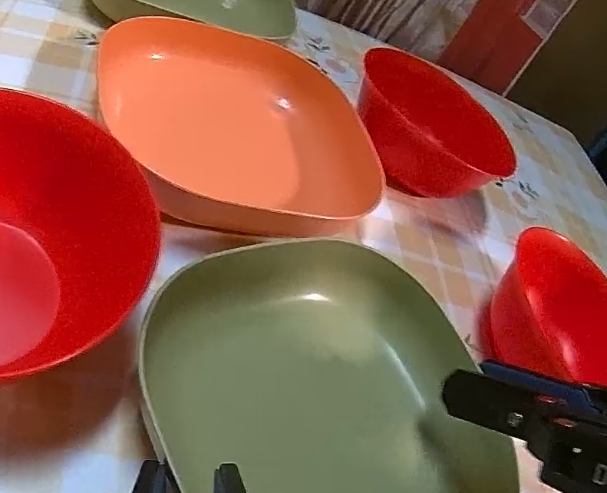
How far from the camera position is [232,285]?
8.04 inches

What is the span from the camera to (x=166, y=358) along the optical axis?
17.9 centimetres

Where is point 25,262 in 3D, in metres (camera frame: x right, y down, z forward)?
(-0.093, 0.003, 0.176)

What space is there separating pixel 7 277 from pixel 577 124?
0.765 meters

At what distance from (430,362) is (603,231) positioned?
1.183ft

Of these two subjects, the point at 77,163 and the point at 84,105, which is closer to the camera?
the point at 77,163

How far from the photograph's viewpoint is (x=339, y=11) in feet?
1.813

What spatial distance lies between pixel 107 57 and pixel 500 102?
43.4 cm

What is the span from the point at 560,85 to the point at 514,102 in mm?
118

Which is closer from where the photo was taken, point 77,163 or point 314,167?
point 77,163

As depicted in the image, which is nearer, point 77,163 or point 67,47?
point 77,163

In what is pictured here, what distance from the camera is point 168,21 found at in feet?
0.919

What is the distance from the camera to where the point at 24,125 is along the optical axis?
6.81 inches

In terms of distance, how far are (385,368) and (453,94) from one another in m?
0.224

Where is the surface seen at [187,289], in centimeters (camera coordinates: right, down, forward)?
(-3.9, 1.4, 18.9)

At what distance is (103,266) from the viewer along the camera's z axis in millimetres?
171

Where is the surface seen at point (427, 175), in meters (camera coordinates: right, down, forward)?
(0.071, -0.041, 0.319)

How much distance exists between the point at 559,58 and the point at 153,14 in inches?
20.39

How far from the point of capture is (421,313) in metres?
0.229

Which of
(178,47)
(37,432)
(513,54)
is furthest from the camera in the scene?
(513,54)

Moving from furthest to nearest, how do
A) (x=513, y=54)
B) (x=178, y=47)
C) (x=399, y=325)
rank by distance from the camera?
(x=513, y=54) → (x=178, y=47) → (x=399, y=325)

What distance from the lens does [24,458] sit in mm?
143

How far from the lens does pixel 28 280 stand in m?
0.173
